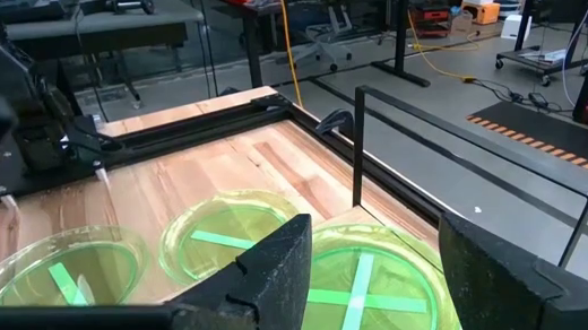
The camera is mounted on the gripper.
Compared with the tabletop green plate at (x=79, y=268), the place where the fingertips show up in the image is higher.
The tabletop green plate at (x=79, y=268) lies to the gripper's left.
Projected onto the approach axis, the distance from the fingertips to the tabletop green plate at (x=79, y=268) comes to 8.8 in.
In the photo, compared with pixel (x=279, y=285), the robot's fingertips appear higher.
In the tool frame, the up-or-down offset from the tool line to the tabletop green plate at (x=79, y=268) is 7.1 in down.
